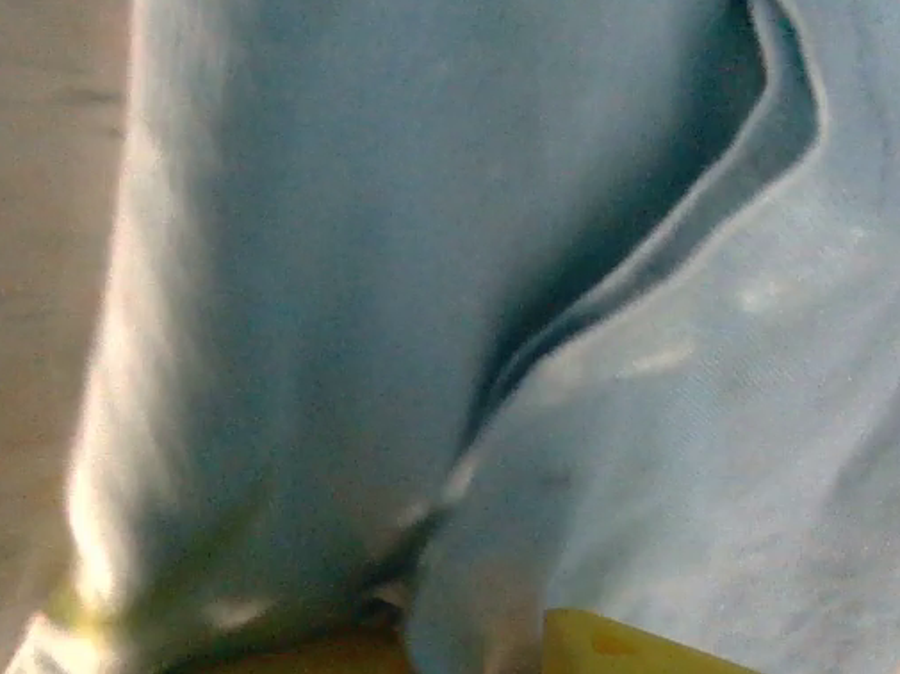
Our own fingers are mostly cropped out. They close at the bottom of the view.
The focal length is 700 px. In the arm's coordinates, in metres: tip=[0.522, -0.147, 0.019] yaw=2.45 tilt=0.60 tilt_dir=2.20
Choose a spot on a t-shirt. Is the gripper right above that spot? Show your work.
T-shirt: pixel (426, 230)
Going straight down, the gripper lands at: (470, 642)
Error right in the picture: about 0.000 m
Error up in the picture: about 0.056 m
Picture right, in the arm's axes = (cos(yaw), sin(yaw)) = (cos(2.45), sin(2.45)) = (-0.770, 0.638)
Picture up, in the arm's axes = (-sin(yaw), cos(yaw)) = (-0.638, -0.770)
Move = error right * picture right + error up * picture up = 0.000 * (-0.770, 0.638) + 0.056 * (-0.638, -0.770) = (-0.036, -0.043) m
Target = tip + move = (0.522, -0.147) + (-0.036, -0.043) = (0.486, -0.190) m
Distance to move = sqrt((-0.036)^2 + (-0.043)^2) = 0.056 m
Lined up (within 0.02 m)? 0.056 >= 0.02, so no
